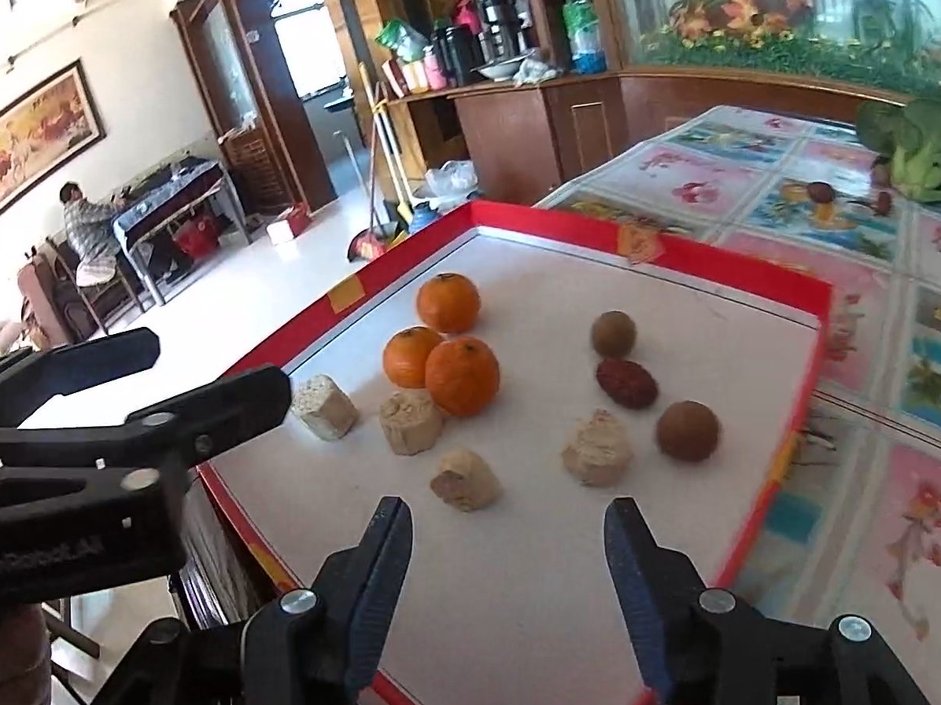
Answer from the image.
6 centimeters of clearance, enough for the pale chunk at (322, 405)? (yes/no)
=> Yes.
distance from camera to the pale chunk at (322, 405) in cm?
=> 21.2 centimeters.
